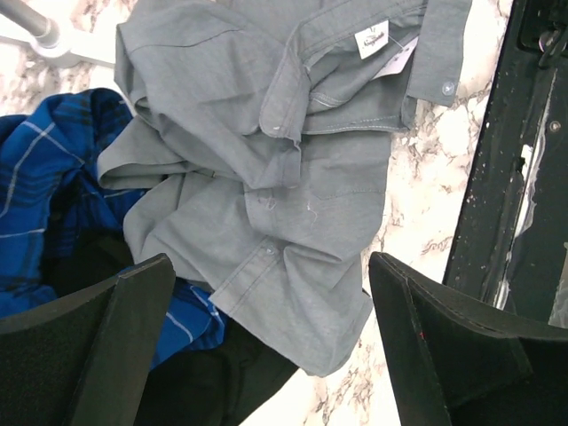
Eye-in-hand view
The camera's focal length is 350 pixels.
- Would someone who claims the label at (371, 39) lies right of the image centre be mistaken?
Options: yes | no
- no
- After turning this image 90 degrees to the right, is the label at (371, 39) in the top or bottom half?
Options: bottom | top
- bottom
